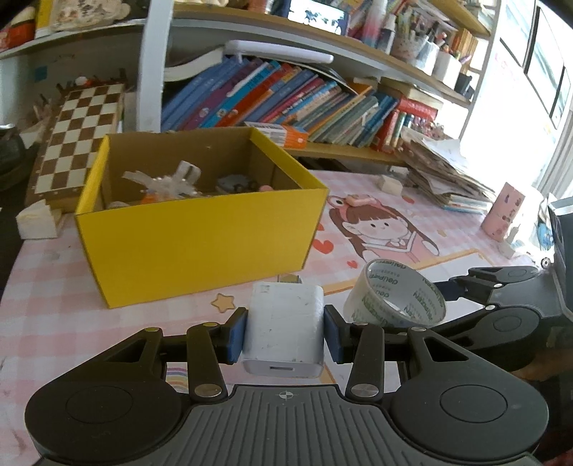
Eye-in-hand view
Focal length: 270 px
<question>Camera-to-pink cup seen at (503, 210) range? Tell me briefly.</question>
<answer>Maybe 55.6 centimetres.</answer>
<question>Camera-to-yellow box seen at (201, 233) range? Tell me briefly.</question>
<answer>Maybe 22.7 centimetres.</answer>
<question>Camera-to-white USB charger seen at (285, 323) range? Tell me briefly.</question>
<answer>Maybe 12.9 centimetres.</answer>
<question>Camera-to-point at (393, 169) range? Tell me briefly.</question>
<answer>Maybe 75.1 centimetres.</answer>
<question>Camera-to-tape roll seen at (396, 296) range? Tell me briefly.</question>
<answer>Maybe 24.8 centimetres.</answer>
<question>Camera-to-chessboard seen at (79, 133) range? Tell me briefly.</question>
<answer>Maybe 32.3 centimetres.</answer>
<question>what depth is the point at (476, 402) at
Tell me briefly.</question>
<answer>4.5 centimetres from the camera.</answer>
